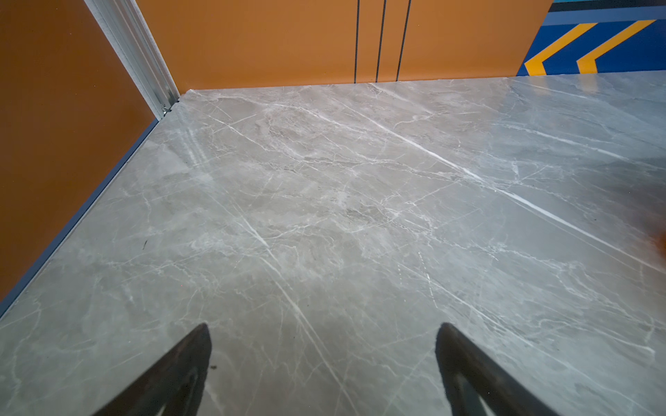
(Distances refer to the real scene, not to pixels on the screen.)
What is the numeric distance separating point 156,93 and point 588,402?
0.58 meters

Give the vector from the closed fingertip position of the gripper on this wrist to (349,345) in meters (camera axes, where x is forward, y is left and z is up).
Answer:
(0.056, -0.015, -0.034)

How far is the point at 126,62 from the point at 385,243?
0.44 meters

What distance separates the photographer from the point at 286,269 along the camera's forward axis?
0.19m

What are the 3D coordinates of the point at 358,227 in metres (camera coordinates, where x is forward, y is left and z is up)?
(0.209, -0.027, -0.018)

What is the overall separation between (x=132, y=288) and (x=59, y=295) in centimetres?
5.8

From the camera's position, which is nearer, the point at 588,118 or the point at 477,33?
the point at 588,118

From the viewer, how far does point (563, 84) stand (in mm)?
350

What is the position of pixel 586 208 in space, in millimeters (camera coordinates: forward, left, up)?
(206, -230, -3)

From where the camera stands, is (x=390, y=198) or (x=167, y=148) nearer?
(x=390, y=198)

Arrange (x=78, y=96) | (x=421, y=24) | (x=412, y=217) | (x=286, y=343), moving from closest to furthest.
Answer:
(x=286, y=343)
(x=412, y=217)
(x=78, y=96)
(x=421, y=24)

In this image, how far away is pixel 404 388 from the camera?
135 mm

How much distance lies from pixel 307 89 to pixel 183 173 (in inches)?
9.19

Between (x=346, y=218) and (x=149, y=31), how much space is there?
42.8 centimetres

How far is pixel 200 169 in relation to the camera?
27.4 cm

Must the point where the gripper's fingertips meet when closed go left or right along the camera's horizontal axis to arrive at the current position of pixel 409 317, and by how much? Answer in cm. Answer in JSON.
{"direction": "right", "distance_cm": 5.6}

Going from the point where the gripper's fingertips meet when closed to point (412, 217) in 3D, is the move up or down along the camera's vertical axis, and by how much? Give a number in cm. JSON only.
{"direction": "up", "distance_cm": 4.0}

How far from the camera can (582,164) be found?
0.790 feet

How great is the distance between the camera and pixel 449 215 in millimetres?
211

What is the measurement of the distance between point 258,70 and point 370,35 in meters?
0.20

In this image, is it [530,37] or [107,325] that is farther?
[530,37]

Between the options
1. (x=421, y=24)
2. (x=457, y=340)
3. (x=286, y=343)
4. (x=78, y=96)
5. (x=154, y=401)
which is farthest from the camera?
(x=421, y=24)

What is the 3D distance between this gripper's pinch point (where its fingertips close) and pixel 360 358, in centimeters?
6.8

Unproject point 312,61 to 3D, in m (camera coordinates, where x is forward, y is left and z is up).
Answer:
(0.401, 0.026, 0.231)

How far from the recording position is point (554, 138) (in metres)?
0.27

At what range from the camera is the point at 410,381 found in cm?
13.7

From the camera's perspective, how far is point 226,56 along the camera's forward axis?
392mm
